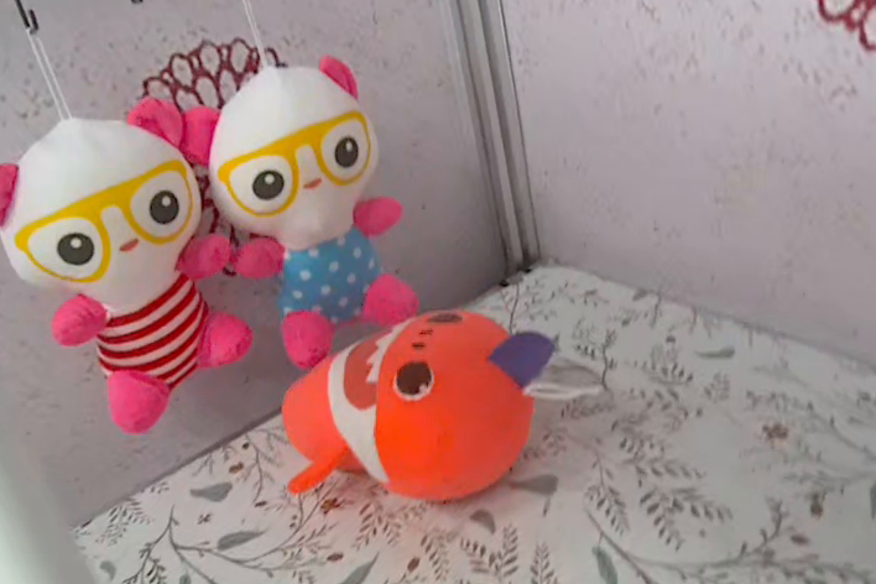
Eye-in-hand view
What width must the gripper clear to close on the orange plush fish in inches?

3.8

